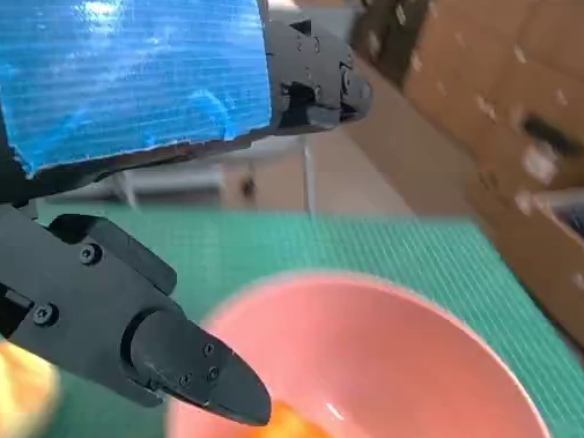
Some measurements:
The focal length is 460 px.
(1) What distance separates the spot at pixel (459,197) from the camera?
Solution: About 6.4 ft
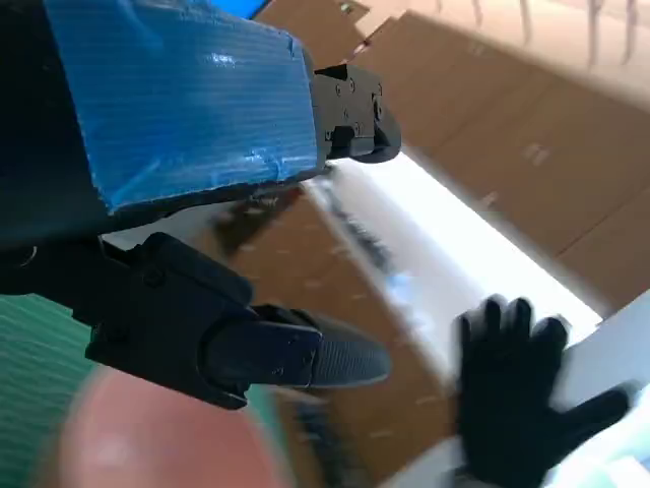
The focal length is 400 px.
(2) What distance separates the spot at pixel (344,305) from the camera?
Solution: About 7.4 ft
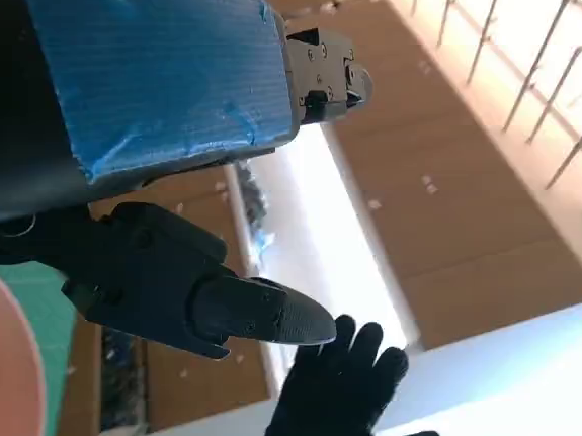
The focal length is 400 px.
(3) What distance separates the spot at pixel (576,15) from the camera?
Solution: About 7.4 ft
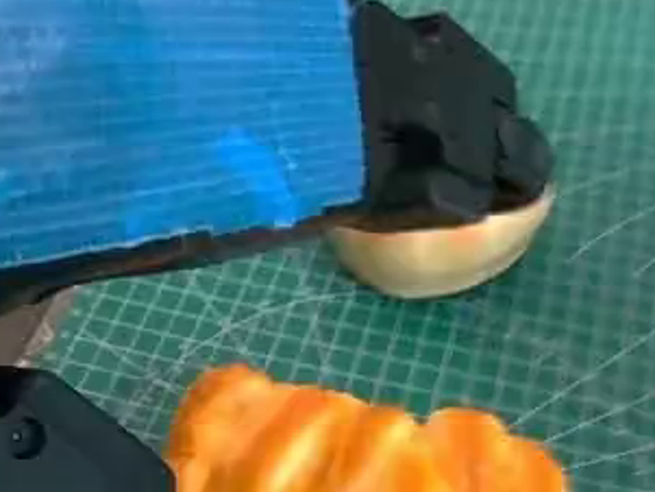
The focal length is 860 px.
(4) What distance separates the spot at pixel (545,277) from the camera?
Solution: About 1.0 ft
